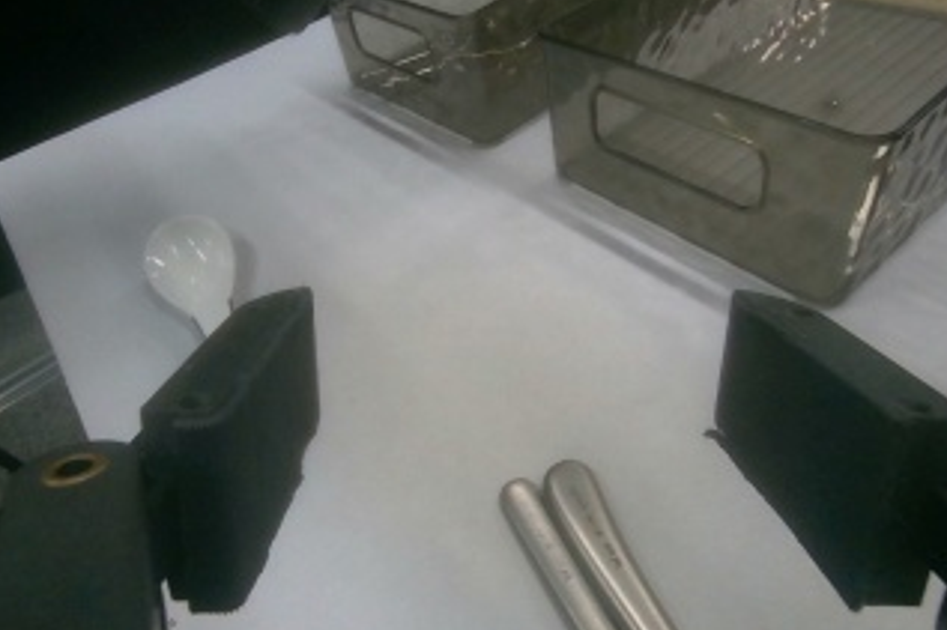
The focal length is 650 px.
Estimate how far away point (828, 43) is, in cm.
37.9
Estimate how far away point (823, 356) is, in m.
0.079
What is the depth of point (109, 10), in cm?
101.4
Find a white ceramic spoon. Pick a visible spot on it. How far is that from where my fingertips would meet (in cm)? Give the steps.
Where the fingertips would meet: pixel (510, 325), depth ≈ 11.2 cm
White ceramic spoon: pixel (189, 264), depth ≈ 31.7 cm
Ahead = object depth − fingertip depth = 31.7 − 11.2 = 20.5 cm
Right of the fingertips ≈ -14.0 cm
Down from the fingertips ≈ -1.8 cm
Distance = √(ahead² + right² + down²) = √(20.5² + (-14.0)² + (-1.8)²) = 24.9 cm
